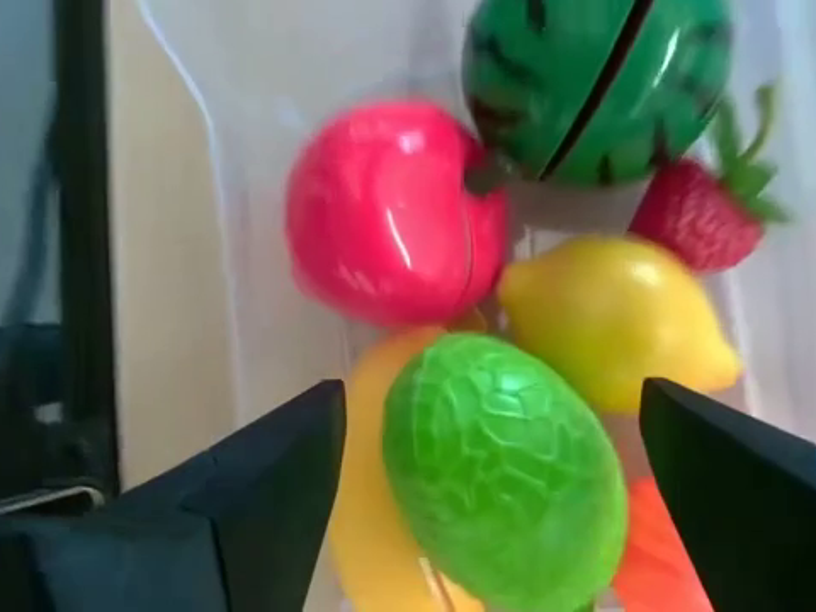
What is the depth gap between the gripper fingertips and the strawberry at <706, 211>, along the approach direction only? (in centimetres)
In the pointing direction, the distance still to close between the jaws and the strawberry at <706, 211> is 4.0 centimetres.
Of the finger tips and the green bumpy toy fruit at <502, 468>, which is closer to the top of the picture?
The finger tips are nearer the top of the picture than the green bumpy toy fruit at <502, 468>.
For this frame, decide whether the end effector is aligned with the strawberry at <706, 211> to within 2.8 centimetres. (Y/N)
N
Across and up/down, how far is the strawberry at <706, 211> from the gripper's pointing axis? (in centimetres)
The in-plane displacement from the gripper axis to the strawberry at <706, 211> amounts to 5.4 centimetres right and 3.0 centimetres up.
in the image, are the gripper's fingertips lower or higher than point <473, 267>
In the image, the gripper's fingertips appear lower than point <473, 267>.
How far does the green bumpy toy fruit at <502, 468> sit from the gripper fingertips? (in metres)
Straight-line range from the fingertips to the green bumpy toy fruit at <502, 468>: 0.013 metres.
